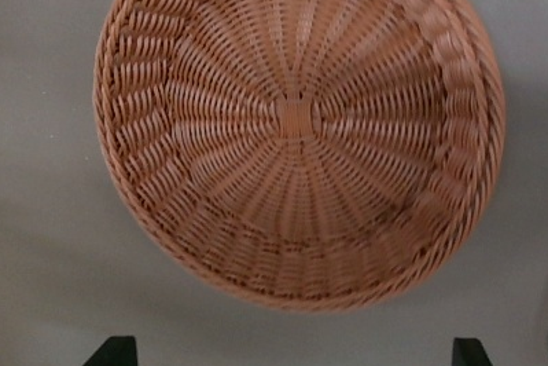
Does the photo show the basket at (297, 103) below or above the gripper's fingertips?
above
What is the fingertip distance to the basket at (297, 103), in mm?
261 mm
